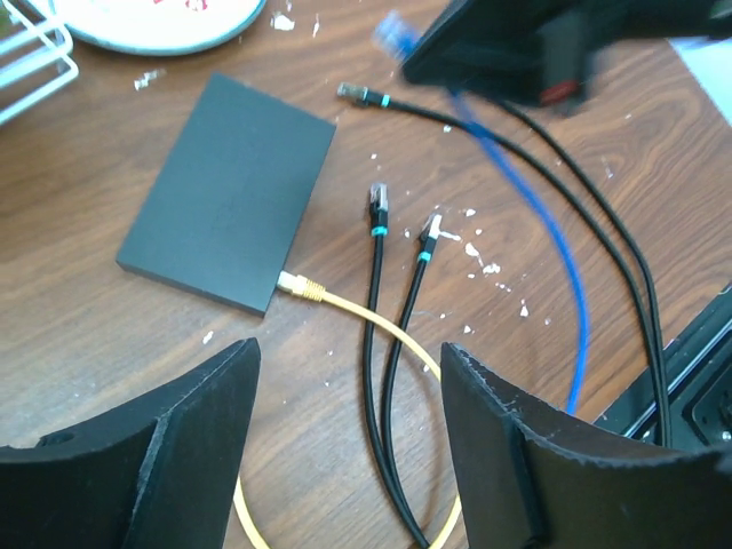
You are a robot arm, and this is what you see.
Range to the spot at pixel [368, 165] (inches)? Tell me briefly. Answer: Seen from the camera, the spot at pixel [368, 165] lies at a depth of 14.8 inches.
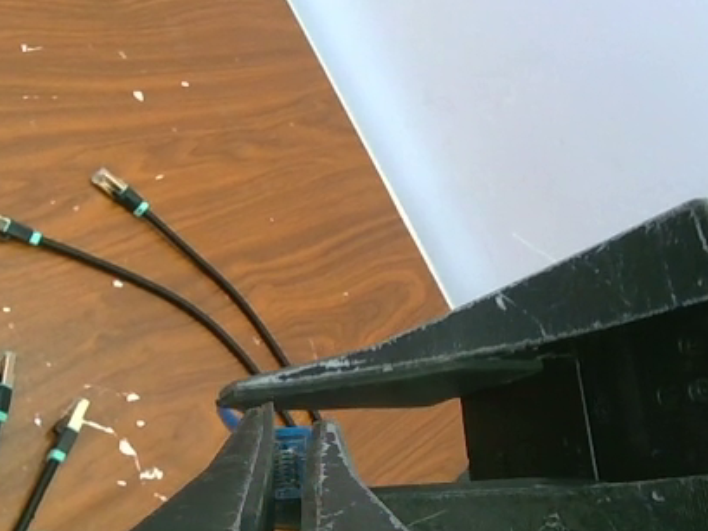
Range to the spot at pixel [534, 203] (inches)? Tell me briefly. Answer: Seen from the camera, the spot at pixel [534, 203] lies at a depth of 29.2 inches.
